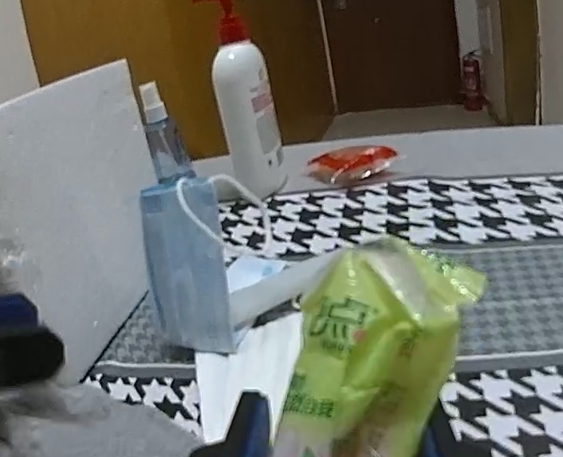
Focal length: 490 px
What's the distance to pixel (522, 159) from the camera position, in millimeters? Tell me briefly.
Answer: The range from the camera to pixel (522, 159) is 434 millimeters.
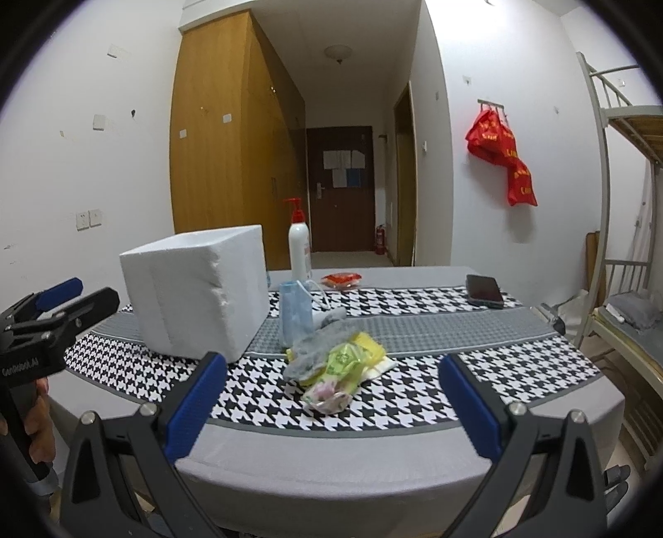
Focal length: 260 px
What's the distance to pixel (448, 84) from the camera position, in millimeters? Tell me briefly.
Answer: The range from the camera to pixel (448, 84) is 1048 millimeters.
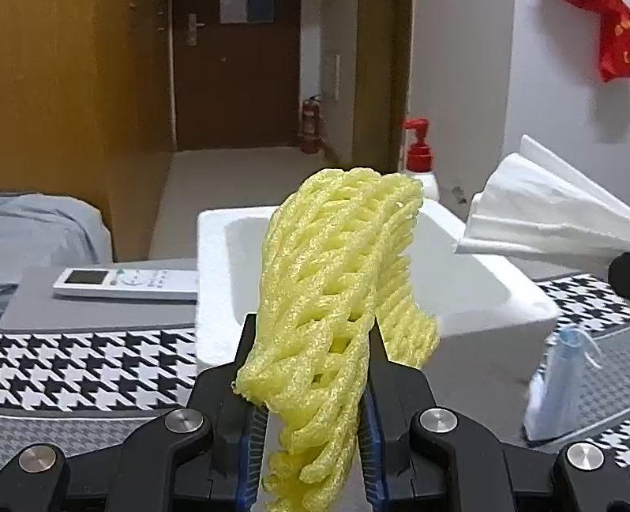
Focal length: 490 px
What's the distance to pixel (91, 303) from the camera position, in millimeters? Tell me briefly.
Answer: The range from the camera to pixel (91, 303) is 512 millimeters.
